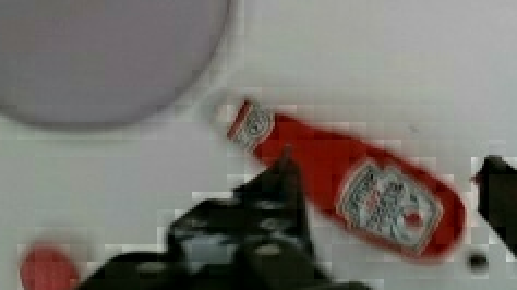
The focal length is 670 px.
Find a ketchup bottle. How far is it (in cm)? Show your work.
Pixel: (395, 206)
Endpoints: (218, 116), (458, 236)
Size in pixels = √((458 − 218)² + (236 − 116)²) = 268 px
Actual size ≈ 19.8 cm
Distance from the camera = focal length × actual size / size in pixels = 670 × 19.8 / 268 = 49.5 cm
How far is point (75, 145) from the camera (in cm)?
52.8
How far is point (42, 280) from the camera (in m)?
0.512
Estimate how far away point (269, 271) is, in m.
0.103
